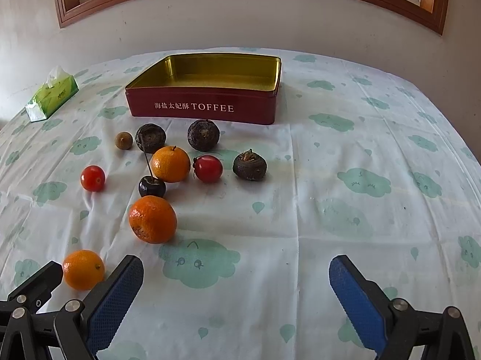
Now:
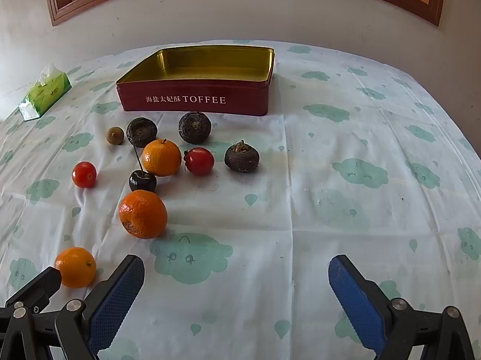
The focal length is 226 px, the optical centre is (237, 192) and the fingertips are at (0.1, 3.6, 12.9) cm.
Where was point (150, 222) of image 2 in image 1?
[160, 228]
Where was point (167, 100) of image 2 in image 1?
[175, 107]
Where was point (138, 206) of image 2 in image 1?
[149, 212]
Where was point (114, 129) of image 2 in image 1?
[122, 134]
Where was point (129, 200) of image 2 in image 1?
[140, 206]
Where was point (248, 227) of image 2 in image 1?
[255, 234]
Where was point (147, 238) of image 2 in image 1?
[156, 243]
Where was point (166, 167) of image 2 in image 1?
[175, 174]
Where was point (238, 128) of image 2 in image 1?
[245, 136]
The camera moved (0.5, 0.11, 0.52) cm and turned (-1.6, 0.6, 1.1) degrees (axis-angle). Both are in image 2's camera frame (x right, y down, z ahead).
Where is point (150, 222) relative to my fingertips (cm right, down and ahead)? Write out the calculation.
Match in image 1: (160, 228)
Lens distortion: small
With the camera's turn undone = (160, 228) rotated by (1.6, -0.6, -1.1) degrees = (158, 223)
Parallax in x = 158 - 150 = 8 px, too small to triangulate
Depth ≈ 16.2 cm
Right of the camera ≈ -6.6 cm
Down from the camera ≈ 2.3 cm
Offset = (right, down, depth) - fingertips = (-6.6, 2.3, 16.2) - (0.1, 3.6, 12.9) = (-6.7, -1.3, 3.3) cm
Would closing now pinch that exact spot? no
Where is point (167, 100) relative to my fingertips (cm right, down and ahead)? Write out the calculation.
Match in image 1: (175, 107)
Lens distortion: too large to triangulate
Depth ≈ 29.1 cm
Right of the camera ≈ -10.0 cm
Down from the camera ≈ -13.2 cm
Offset = (right, down, depth) - fingertips = (-10.0, -13.2, 29.1) - (0.1, 3.6, 12.9) = (-10.1, -16.8, 16.2) cm
Would closing now pinch that exact spot? no
